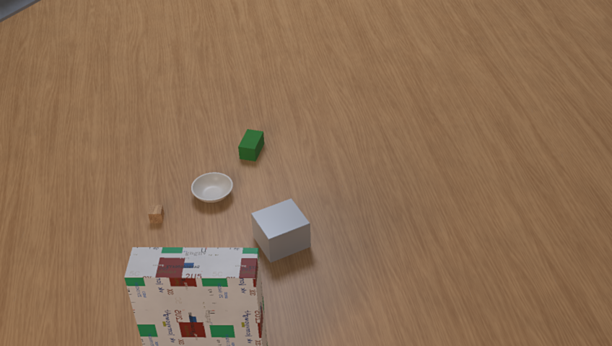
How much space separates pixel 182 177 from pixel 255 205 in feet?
0.61

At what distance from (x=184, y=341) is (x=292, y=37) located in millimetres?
1136

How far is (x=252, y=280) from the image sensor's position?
1045mm

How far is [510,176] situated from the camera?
1.65 meters

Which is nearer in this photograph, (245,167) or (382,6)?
(245,167)

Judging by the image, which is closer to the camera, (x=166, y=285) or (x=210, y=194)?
(x=166, y=285)

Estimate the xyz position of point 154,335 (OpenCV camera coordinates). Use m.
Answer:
(-0.221, 0.237, 1.133)

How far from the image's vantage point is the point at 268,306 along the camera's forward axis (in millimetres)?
1400

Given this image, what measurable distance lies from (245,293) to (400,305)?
422 mm

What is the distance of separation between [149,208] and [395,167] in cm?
52.7

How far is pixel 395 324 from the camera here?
53.63 inches

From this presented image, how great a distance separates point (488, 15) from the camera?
214.5 cm

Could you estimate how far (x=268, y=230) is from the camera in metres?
1.45

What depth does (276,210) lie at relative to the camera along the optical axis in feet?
4.90

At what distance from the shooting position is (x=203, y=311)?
109.2 centimetres

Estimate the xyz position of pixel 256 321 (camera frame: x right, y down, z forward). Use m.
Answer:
(-0.070, 0.211, 1.104)

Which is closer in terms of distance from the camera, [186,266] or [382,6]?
[186,266]

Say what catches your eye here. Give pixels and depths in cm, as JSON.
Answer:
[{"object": "block", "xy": [251, 145], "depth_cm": 169.0}, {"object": "bowl", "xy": [211, 187], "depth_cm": 163.9}]
